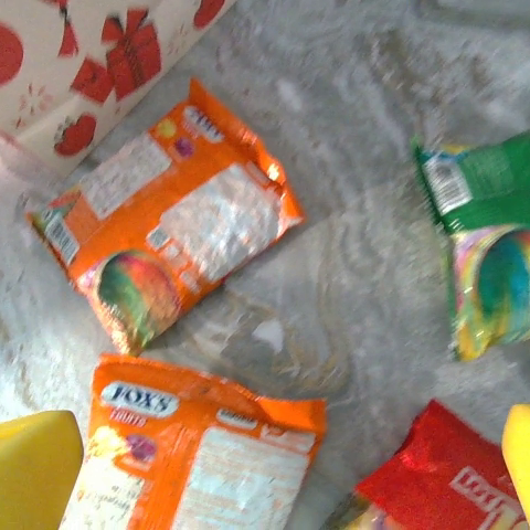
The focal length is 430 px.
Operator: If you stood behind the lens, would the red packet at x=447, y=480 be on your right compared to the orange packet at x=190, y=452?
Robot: Yes.
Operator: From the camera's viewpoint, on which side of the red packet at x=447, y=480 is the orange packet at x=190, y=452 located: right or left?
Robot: Left.
